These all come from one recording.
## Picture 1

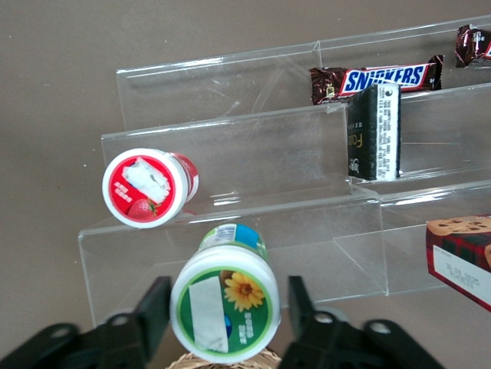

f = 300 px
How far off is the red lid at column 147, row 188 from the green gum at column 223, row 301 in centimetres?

9.6

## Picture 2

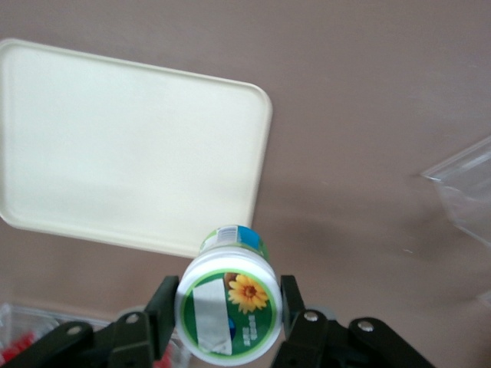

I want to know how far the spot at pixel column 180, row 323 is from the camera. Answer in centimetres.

13.9

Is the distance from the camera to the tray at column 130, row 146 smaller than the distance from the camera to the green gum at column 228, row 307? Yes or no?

No.

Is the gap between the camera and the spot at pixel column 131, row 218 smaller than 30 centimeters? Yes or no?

No.

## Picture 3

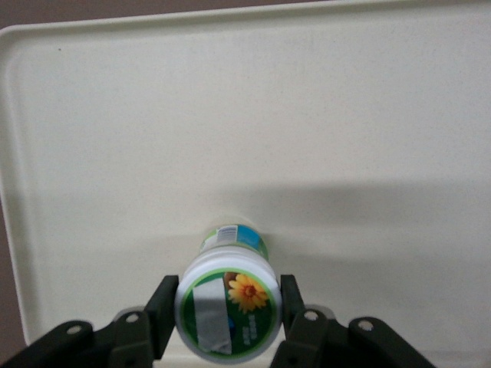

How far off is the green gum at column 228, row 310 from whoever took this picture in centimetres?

14.0

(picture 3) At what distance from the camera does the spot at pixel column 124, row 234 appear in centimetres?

23.1

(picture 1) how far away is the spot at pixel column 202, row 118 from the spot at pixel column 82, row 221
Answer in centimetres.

20.0

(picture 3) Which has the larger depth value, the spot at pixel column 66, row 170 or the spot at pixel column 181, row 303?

spot at pixel column 66, row 170

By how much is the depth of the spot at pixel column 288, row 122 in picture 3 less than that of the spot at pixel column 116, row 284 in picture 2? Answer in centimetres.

27.5

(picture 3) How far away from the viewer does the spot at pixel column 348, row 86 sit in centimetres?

20.2

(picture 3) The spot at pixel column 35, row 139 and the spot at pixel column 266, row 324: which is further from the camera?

spot at pixel column 35, row 139

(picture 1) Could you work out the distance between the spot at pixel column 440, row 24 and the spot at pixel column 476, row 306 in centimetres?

36.1

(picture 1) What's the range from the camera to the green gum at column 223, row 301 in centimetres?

13.9

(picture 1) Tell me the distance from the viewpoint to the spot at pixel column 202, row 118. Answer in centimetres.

36.4

